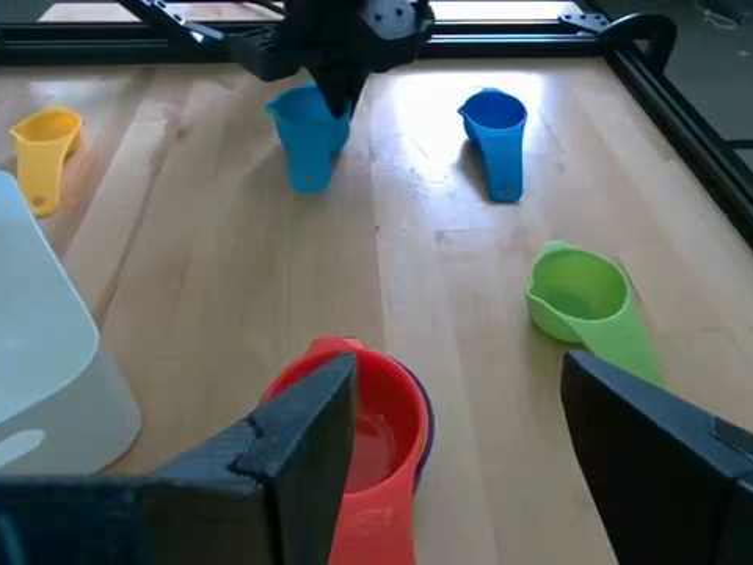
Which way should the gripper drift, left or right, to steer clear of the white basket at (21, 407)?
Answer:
Right
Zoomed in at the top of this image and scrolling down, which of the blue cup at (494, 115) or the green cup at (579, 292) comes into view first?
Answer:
The blue cup
